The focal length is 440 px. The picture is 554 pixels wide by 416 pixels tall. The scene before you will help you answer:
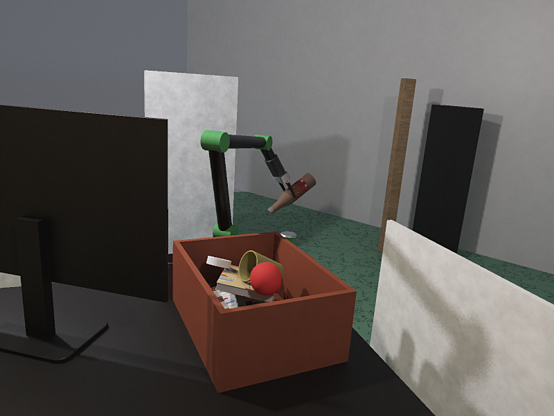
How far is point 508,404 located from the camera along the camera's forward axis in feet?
3.585

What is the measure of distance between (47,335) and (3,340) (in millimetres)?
92

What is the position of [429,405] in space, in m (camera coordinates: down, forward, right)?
(0.622, 1.378, 0.481)

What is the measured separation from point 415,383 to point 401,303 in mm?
260

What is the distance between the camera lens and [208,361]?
89.0 cm

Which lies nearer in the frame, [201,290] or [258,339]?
[258,339]

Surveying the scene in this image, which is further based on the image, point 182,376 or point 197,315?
point 197,315

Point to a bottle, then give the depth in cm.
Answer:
(298, 191), 176.3 cm

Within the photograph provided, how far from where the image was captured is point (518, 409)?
3.497 ft

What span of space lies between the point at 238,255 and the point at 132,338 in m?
0.356

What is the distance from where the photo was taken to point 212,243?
117.9 centimetres

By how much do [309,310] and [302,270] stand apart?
23.3 cm

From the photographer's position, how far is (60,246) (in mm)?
920

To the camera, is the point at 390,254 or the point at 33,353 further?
the point at 390,254

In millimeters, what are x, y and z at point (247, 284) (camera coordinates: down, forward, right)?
(182, 1042, -70)

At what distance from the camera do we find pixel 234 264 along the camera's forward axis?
122.6 cm

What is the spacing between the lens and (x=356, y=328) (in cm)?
269.7

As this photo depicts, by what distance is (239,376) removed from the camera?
0.854 m

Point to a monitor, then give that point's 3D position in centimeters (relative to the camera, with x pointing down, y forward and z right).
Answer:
[79,218], at (2.2, 89.2, -40.1)
